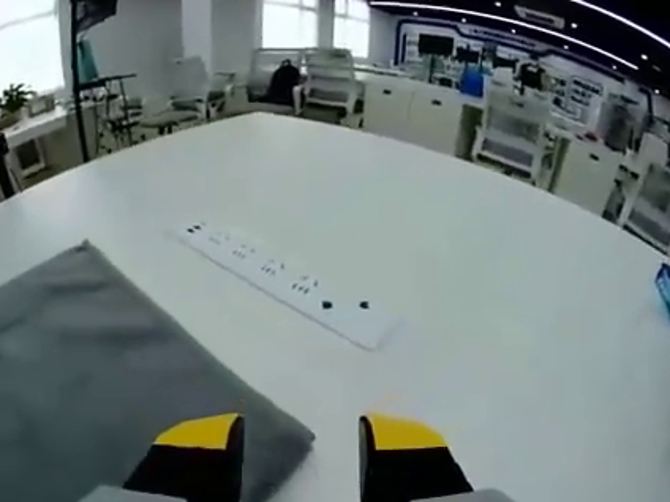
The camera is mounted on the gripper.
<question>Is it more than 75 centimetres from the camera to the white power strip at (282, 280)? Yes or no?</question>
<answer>No</answer>
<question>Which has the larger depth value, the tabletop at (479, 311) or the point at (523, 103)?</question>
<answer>The point at (523, 103)</answer>
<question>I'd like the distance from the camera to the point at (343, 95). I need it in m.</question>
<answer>2.531 metres</answer>
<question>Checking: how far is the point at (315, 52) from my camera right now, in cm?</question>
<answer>248.0 centimetres</answer>
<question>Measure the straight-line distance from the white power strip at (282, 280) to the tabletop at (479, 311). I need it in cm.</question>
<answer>19.6 centimetres</answer>
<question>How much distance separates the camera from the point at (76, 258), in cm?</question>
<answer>31.2 centimetres</answer>
